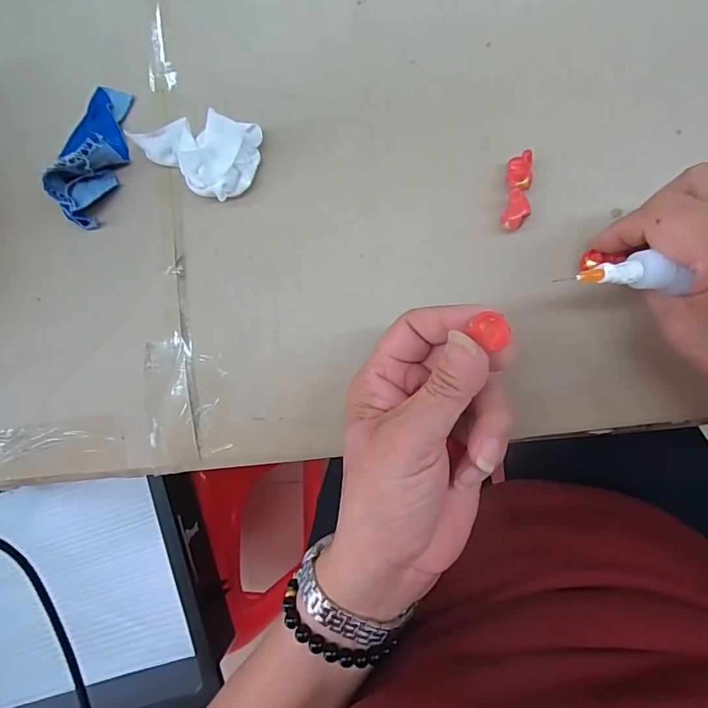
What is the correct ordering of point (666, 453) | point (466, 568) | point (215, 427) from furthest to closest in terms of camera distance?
1. point (666, 453)
2. point (215, 427)
3. point (466, 568)

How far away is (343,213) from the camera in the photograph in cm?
27.2

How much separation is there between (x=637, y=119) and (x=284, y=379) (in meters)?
0.247

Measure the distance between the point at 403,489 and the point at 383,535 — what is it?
0.022 metres

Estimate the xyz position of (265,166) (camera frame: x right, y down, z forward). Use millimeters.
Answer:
(-54, -115, 279)

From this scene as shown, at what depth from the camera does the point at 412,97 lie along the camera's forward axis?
270 mm

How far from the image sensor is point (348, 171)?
27.2 centimetres

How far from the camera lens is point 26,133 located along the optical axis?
322mm

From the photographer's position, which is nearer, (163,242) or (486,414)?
(486,414)

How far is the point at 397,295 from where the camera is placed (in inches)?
10.43

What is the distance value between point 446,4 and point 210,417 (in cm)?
28.7

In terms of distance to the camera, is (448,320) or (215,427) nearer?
(448,320)

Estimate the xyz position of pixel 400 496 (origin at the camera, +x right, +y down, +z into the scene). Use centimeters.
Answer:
(1.9, 5.9, 18.8)

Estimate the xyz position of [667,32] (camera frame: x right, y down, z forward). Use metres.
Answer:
(0.170, -0.174, 0.247)

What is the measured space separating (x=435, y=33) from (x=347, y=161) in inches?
3.65

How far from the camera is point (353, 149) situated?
0.272 meters

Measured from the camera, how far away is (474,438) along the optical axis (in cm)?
20.1

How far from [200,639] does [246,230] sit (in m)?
0.407

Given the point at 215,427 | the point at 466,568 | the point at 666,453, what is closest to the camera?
the point at 466,568

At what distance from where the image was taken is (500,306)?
0.839 ft

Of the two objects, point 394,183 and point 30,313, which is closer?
point 394,183

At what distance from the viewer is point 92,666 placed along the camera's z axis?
50.6 centimetres

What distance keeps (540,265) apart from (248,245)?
0.562 feet
